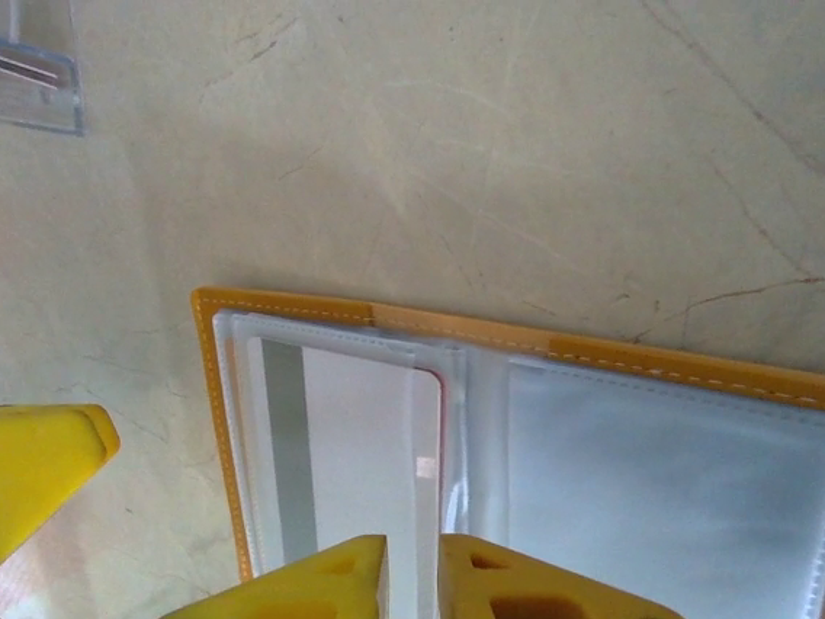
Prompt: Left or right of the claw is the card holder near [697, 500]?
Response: Right.

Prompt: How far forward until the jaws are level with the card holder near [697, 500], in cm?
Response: 1.1 cm.

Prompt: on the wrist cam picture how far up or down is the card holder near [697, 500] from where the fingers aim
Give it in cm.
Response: 0.4 cm up.

